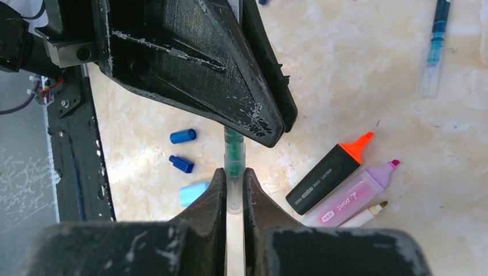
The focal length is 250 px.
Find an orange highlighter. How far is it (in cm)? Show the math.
Pixel: (338, 165)
Endpoints: (294, 209), (371, 132)
Span in pixels = √((371 − 294)² + (209 − 132)²) = 109 px
Real span ≈ 10.0 cm
Distance from the camera = focal length × real span / span in pixels = 250 × 10.0 / 109 = 22.9 cm
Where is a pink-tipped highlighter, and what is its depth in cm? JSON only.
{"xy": [348, 200], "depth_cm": 21.6}
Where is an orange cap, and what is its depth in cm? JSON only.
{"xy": [353, 148], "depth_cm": 22.2}
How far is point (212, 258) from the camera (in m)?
0.053
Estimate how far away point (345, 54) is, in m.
0.247
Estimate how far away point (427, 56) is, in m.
0.216
